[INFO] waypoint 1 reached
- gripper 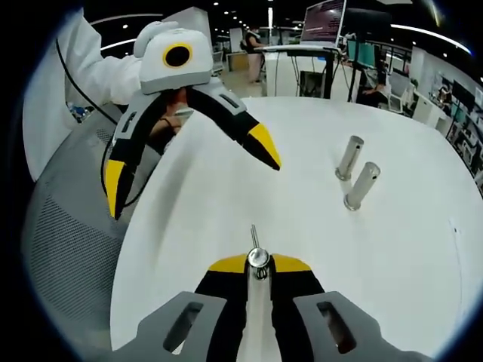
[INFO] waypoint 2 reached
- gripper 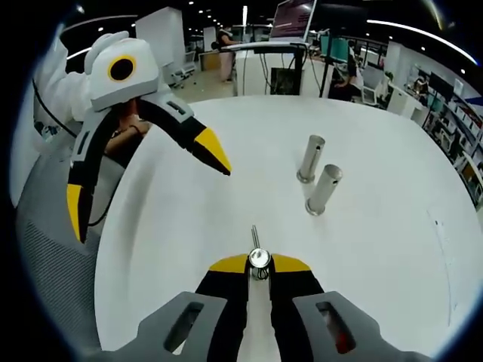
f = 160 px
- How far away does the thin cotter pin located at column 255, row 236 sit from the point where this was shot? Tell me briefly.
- Estimated at 163 mm.
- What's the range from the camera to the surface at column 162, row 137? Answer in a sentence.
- The camera is 304 mm from the surface at column 162, row 137.
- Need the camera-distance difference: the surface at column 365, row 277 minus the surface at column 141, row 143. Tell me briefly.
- Estimated -175 mm.
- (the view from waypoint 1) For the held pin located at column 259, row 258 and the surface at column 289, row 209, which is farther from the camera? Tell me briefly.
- The surface at column 289, row 209.
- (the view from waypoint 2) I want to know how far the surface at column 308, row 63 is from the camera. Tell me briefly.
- Its depth is about 1375 mm.
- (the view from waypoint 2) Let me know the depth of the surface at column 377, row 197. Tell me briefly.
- Close to 191 mm.
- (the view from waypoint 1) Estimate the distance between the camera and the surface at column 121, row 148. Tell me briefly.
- Depth: 103 mm.
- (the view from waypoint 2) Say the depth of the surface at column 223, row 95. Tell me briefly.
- Roughly 2440 mm from the viewpoint.
